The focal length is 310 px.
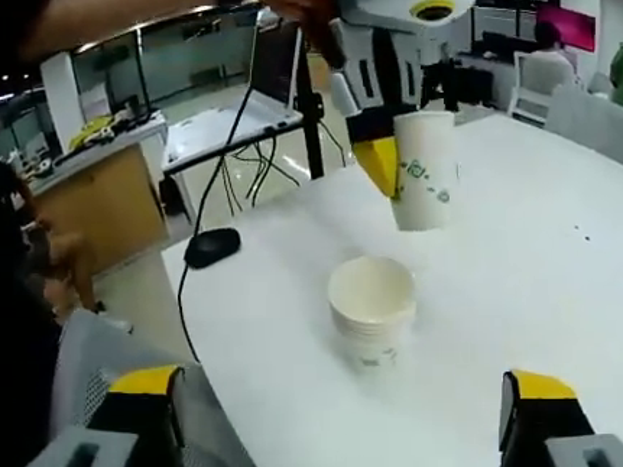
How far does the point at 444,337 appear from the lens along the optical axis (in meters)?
0.310

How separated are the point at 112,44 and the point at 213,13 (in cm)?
203.8

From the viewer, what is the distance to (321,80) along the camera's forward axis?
4.290 m

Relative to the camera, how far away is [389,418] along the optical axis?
24.8cm

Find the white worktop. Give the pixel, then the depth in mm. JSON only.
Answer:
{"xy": [571, 317], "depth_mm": 278}

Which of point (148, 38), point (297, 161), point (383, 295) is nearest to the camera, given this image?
point (383, 295)

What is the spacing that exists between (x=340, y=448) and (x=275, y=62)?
2.016 feet

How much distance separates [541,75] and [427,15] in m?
1.816

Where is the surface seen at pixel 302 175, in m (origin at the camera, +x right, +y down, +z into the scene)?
(-0.064, -0.407, 2.124)

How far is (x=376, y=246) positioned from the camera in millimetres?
451

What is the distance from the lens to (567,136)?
0.726m

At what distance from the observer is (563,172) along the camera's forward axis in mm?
561

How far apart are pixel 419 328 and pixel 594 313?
0.263m

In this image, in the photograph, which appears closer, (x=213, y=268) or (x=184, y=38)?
(x=213, y=268)

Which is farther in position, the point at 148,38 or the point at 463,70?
the point at 148,38

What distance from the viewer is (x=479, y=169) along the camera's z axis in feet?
1.990

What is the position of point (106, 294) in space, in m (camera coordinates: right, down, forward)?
(-1.244, 0.370, 1.506)

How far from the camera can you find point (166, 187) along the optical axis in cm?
194.8
